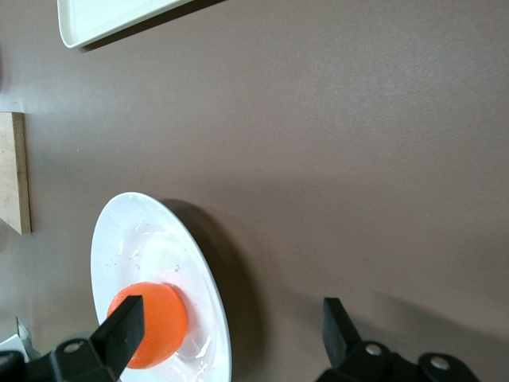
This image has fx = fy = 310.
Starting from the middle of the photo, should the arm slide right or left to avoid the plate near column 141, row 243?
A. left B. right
B.
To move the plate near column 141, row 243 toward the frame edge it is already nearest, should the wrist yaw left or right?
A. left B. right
B.
